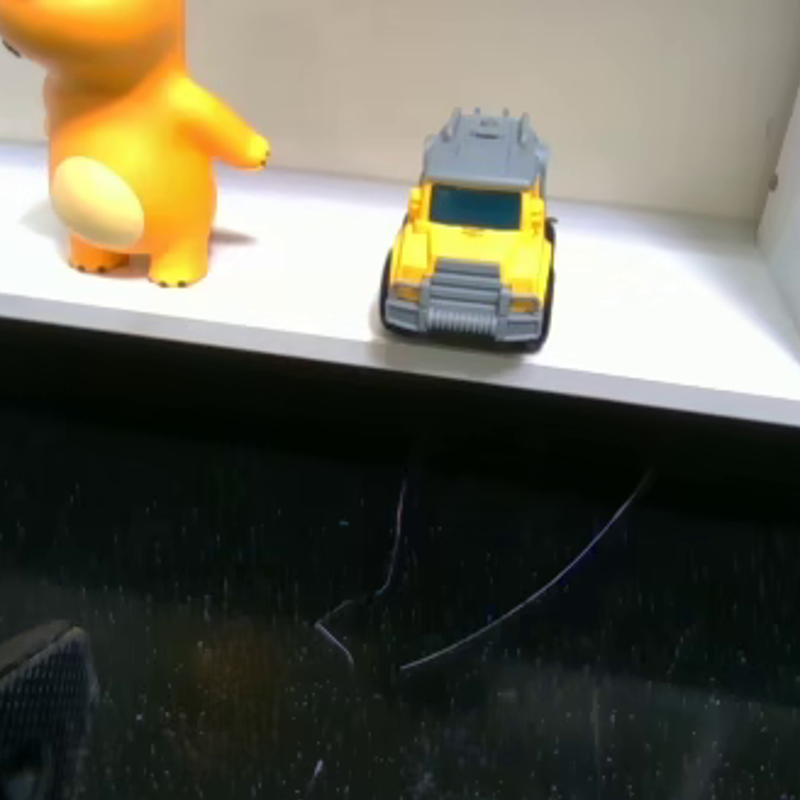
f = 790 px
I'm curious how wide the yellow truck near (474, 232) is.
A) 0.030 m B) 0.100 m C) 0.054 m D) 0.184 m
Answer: C) 0.054 m
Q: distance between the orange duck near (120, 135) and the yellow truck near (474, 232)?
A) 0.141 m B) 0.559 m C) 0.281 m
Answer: A) 0.141 m
